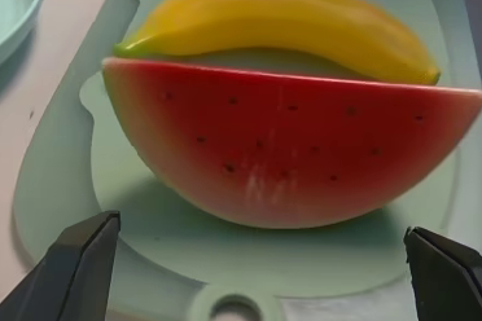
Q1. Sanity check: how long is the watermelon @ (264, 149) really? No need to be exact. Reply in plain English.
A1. Around 108 millimeters long.

